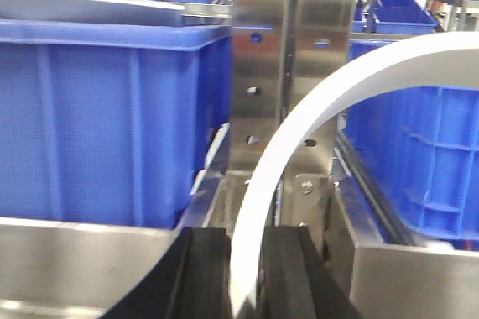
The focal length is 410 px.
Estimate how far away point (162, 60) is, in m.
0.30
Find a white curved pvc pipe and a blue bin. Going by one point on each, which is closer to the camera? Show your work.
White curved pvc pipe: pixel (469, 60), depth ≈ 12.2 cm
Blue bin: pixel (92, 131), depth ≈ 31.0 cm
Depths: 12.2 < 31.0
Closer to the camera: white curved pvc pipe
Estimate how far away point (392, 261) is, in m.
0.31
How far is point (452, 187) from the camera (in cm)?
36.0
